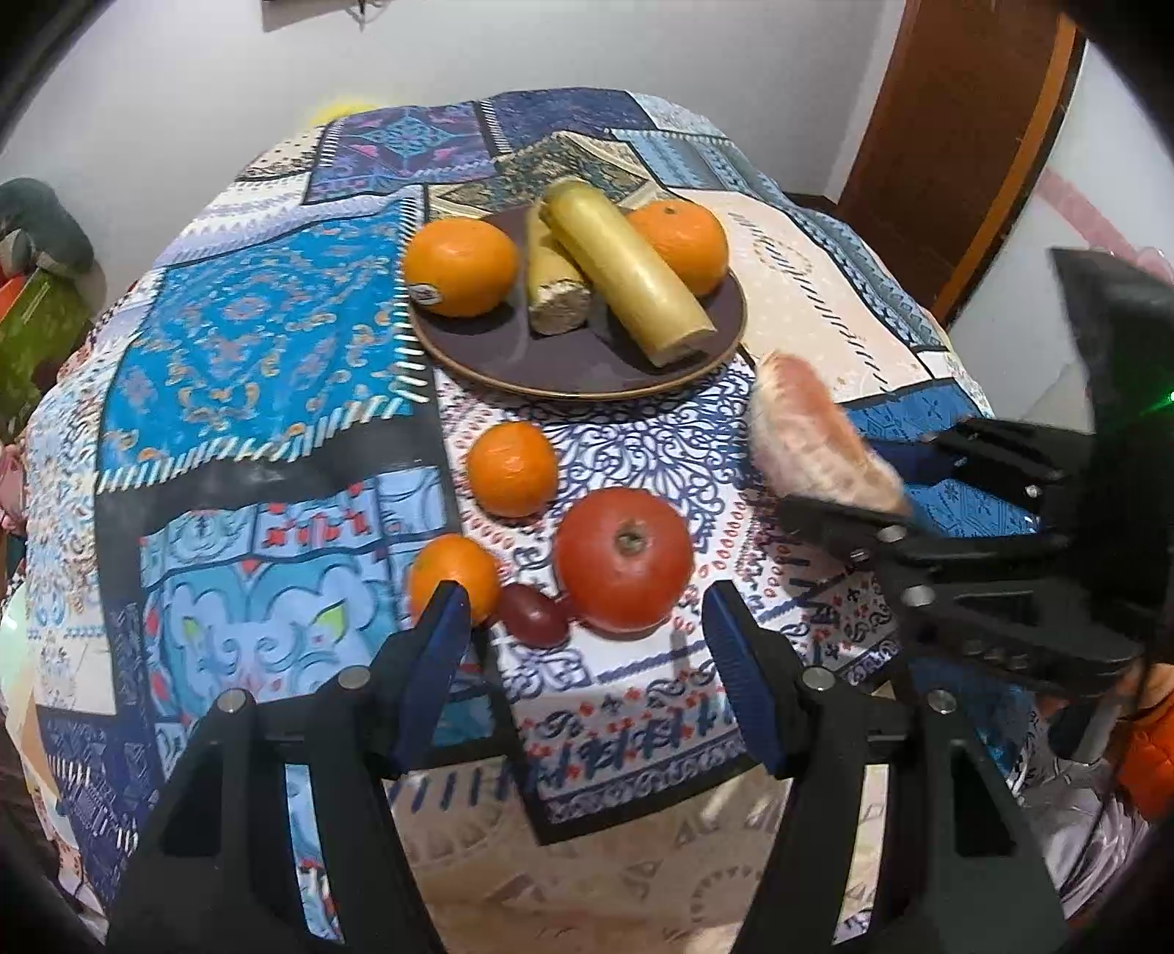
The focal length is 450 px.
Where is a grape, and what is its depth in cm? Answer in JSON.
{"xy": [533, 615], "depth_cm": 14.7}
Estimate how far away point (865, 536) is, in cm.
12.2
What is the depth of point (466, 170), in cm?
37.3
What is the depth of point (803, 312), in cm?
27.8
